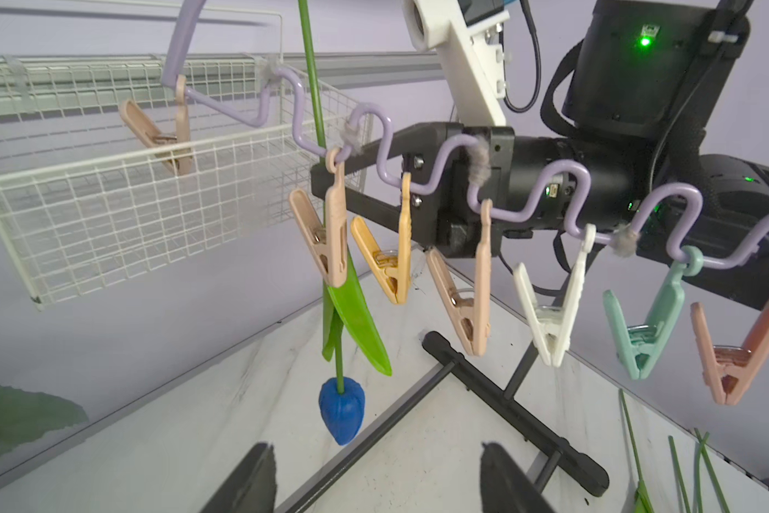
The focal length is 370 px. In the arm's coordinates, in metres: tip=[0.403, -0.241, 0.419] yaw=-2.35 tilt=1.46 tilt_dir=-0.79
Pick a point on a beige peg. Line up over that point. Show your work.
Beige peg: at (329, 231)
Where the gripper would land: below the image
Error right in the image: about -0.028 m
Error up in the image: about 0.134 m
Image right, in the arm's axes = (cos(yaw), sin(yaw)) = (cos(-2.35), sin(-2.35)) = (-0.703, -0.711)
Image up, in the arm's axes = (-sin(yaw), cos(yaw)) = (0.711, -0.703)
Move = error right * image right + error up * image up = -0.028 * (-0.703, -0.711) + 0.134 * (0.711, -0.703) = (0.115, -0.074) m
Target = tip + move = (0.403, -0.241) + (0.115, -0.074) = (0.518, -0.315) m
Length of the move = sqrt(0.115^2 + (-0.074)^2) = 0.137 m
Lined up already (within 0.02 m)? 0.137 >= 0.02, so no
